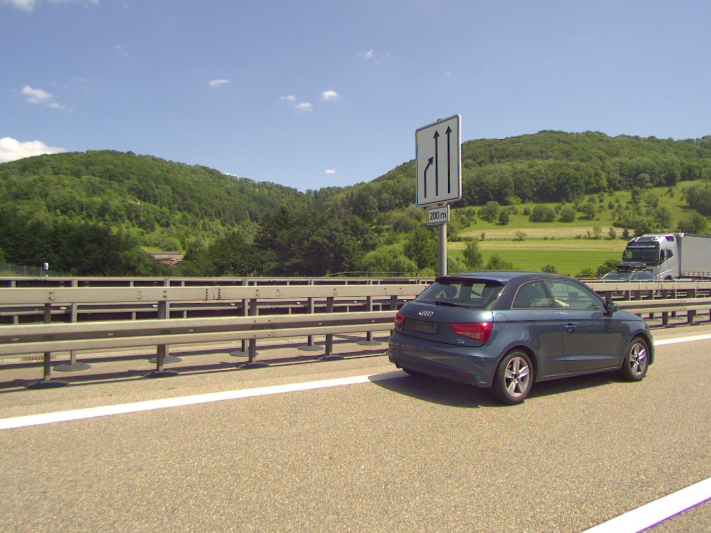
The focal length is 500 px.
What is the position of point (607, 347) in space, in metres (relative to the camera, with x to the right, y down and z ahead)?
(3.21, 1.00, 6.72)

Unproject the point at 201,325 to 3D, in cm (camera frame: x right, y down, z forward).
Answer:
(-208, 76, 658)

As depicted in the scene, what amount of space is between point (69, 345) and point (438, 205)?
705 cm

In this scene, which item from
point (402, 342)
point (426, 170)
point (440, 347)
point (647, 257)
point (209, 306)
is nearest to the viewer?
point (440, 347)

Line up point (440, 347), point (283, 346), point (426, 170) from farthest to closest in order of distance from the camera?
point (426, 170) → point (283, 346) → point (440, 347)

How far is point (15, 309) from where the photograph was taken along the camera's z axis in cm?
644

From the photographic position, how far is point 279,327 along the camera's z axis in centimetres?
713

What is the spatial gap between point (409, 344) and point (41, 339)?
4.14m

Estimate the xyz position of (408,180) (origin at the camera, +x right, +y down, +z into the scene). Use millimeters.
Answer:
(1088, -1700, 10421)

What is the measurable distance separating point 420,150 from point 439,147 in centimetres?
56

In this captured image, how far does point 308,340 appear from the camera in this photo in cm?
914

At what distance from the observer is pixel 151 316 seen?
299 inches

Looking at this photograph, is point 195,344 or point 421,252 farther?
point 421,252

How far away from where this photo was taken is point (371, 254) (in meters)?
79.1

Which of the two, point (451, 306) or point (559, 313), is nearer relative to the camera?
point (451, 306)

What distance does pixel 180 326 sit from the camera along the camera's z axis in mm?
6373

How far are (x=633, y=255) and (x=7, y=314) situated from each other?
40749 mm

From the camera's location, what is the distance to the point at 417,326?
5.38 metres

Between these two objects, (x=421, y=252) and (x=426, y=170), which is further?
(x=421, y=252)

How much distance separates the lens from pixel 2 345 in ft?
17.0

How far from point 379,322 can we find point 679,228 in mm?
40389

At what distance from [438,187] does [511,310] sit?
4.84 meters

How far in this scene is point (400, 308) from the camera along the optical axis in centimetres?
565
